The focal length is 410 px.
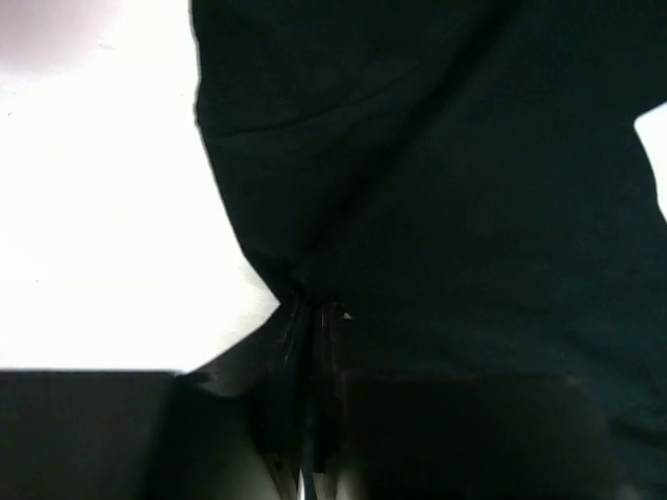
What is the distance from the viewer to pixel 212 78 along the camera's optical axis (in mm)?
130

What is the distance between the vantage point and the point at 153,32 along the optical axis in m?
0.121

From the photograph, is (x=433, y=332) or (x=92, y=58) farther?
(x=433, y=332)

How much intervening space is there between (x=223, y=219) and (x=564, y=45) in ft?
0.420

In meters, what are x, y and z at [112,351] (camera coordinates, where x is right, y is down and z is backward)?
(-0.084, 0.037, -0.156)

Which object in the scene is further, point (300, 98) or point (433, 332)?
point (433, 332)

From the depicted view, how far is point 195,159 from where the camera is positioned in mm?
134

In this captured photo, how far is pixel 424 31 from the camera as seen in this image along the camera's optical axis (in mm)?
130

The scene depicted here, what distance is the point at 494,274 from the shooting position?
15.9 cm

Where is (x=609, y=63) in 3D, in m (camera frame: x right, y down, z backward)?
(0.094, -0.065, -0.135)

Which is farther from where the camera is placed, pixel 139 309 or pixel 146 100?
pixel 139 309

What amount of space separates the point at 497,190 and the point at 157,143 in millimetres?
119

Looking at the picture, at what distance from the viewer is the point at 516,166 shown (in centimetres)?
14.5

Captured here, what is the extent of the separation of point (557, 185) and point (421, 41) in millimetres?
71

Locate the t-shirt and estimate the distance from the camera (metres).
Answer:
[439,188], 0.145 metres

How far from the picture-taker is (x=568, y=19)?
13.0 cm

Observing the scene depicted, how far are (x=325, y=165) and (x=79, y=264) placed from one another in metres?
0.095

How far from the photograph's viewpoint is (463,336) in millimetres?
165
